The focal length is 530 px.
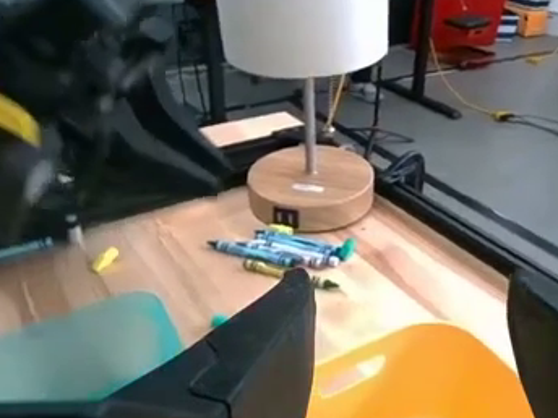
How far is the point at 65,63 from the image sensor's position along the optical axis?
29.8cm

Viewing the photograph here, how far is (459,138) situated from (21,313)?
2.679 metres

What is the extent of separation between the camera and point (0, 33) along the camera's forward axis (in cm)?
29.5

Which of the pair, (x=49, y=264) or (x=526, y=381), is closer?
(x=526, y=381)

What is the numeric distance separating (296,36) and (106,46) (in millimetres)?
184

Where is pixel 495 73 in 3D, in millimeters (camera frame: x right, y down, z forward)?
(1660, -1044, 3821)

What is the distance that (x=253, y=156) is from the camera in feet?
2.191

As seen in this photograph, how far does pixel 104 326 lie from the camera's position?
0.373 m

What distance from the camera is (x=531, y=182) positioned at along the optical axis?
93.69 inches

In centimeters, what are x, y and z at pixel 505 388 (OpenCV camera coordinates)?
(13.0, 10.4, 28.7)

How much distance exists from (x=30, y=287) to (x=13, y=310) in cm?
2.8

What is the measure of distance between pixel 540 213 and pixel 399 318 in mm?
2007

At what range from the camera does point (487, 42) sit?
156.19 inches

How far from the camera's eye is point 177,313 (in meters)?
0.454

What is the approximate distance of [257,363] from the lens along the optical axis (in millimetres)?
68

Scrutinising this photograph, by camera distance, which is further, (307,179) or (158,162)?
(307,179)

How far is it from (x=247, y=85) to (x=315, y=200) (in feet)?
9.866

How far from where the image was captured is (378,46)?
18.76 inches

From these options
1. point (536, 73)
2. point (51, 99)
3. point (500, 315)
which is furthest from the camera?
point (536, 73)

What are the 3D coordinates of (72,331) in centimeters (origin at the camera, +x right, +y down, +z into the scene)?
(-13.0, 7.9, 36.6)

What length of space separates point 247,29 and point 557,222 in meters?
2.020

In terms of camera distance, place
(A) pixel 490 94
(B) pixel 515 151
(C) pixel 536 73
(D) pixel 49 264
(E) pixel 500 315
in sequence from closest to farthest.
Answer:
1. (E) pixel 500 315
2. (D) pixel 49 264
3. (B) pixel 515 151
4. (A) pixel 490 94
5. (C) pixel 536 73

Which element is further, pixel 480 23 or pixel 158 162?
pixel 480 23
